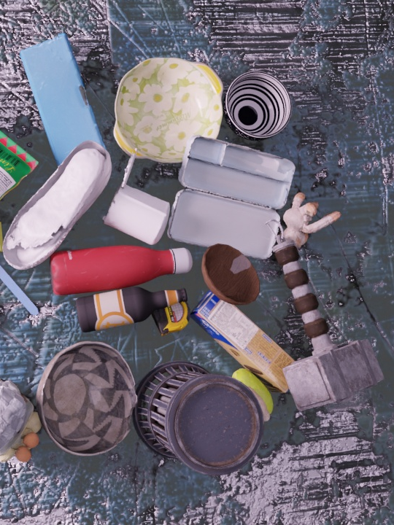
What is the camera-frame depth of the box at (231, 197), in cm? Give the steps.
Opposite edges: (178, 174), (287, 199)
Physical span across the line of sight ≈ 19.3 cm
Apparent span = √((287 - 178)² + (199 - 174)²) = 112 px
Focal length ≈ 670 px
Distance = focal length · physical span / apparent span = 670 · 19.3 / 112 = 115.5 cm
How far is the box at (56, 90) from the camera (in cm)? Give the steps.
Opposite edges: (41, 42), (76, 146)
Physical span across the line of sight ≈ 19.1 cm
Apparent span = √((76 - 41)² + (146 - 42)²) = 110 px
Distance = focal length · physical span / apparent span = 670 · 19.1 / 110 = 116.3 cm
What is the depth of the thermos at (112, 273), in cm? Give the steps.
Opposite edges: (51, 274), (192, 258)
Physical span across the line of sight ≈ 23.8 cm
Apparent span = √((192 - 51)² + (274 - 258)²) = 142 px
Distance = focal length · physical span / apparent span = 670 · 23.8 / 142 = 112.3 cm
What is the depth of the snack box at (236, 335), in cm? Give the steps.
Opposite edges: (197, 305), (288, 389)
Physical span across the line of sight ≈ 21.2 cm
Apparent span = √((288 - 197)² + (389 - 305)²) = 124 px
Distance = focal length · physical span / apparent span = 670 · 21.2 / 124 = 114.5 cm
